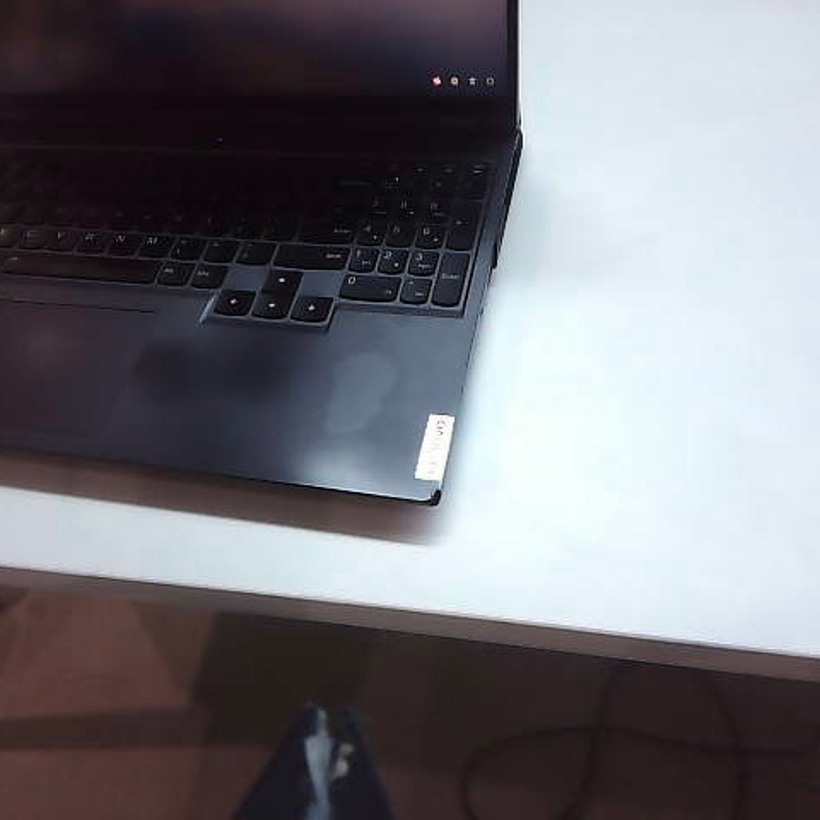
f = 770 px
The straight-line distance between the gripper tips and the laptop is 35.9 cm.
